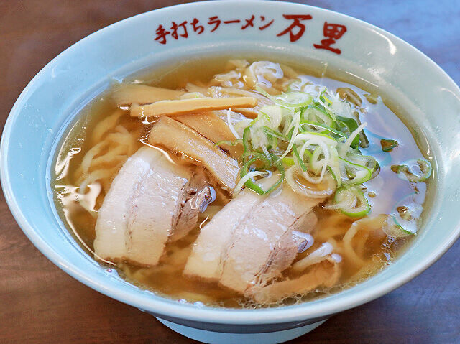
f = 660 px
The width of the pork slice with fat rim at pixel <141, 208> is 5.1 cm.
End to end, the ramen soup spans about 17.3 cm.
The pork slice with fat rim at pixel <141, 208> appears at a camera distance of 29.4 cm.
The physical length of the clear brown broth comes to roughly 17.5 cm.
